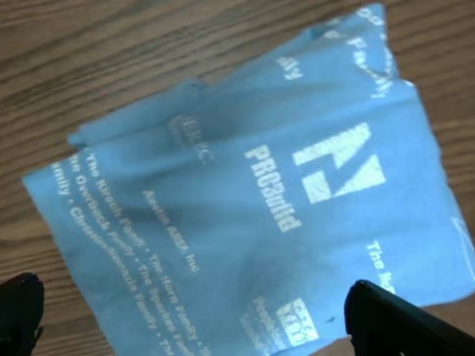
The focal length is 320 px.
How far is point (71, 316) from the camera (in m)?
0.216
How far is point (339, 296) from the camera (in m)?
0.184
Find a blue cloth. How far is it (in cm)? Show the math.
Position in the image: (249, 193)
Endpoints: (79, 288), (435, 142)
Size in pixels = sqrt((435 - 79)**2 + (288 - 142)**2) = 385 px
True size ~ 21.9 cm
Depth = focal length * true size / size in pixels = 320 * 21.9 / 385 = 18.2 cm
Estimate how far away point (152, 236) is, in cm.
18.0
